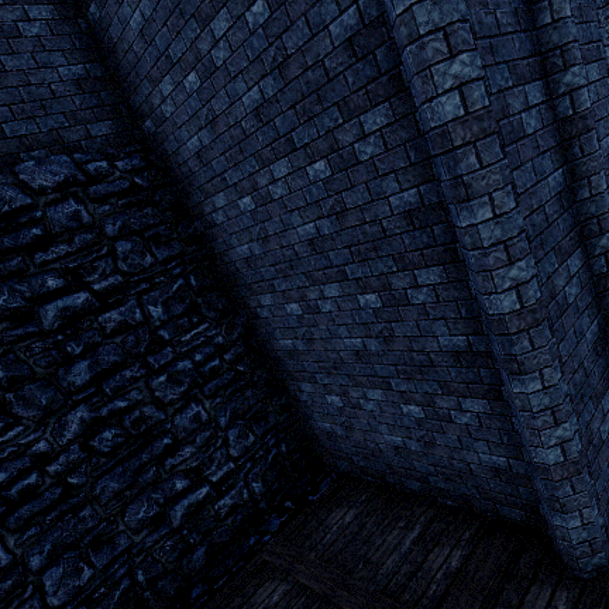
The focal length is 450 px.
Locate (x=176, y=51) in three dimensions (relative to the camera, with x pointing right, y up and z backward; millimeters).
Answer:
(-1441, 2937, -5636)

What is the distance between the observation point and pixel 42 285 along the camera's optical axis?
5.88 meters

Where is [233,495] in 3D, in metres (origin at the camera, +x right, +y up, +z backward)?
(-1.02, -2.85, -6.73)

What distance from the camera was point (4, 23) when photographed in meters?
6.28

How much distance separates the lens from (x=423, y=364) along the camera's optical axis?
4876 millimetres

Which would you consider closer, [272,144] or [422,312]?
[422,312]

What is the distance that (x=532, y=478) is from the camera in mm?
4418

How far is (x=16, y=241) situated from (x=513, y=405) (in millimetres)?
5798

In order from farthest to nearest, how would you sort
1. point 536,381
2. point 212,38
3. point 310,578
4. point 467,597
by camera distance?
point 310,578 → point 212,38 → point 467,597 → point 536,381

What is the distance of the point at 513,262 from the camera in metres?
3.30

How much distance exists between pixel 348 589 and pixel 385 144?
16.0 ft

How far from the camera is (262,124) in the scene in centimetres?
510

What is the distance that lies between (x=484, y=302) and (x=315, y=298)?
2.63 m

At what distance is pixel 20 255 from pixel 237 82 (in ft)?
10.8

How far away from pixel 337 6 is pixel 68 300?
14.9 ft

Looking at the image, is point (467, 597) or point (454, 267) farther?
point (467, 597)

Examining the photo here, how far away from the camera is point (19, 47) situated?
6344mm

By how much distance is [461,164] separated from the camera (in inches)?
124

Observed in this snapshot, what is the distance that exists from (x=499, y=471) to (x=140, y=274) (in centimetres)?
533

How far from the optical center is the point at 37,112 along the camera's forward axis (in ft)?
21.0

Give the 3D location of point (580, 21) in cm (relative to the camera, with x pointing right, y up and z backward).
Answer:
(274, 279, -428)

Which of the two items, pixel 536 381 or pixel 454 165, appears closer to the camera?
pixel 454 165

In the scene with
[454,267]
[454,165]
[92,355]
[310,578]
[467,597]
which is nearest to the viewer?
[454,165]
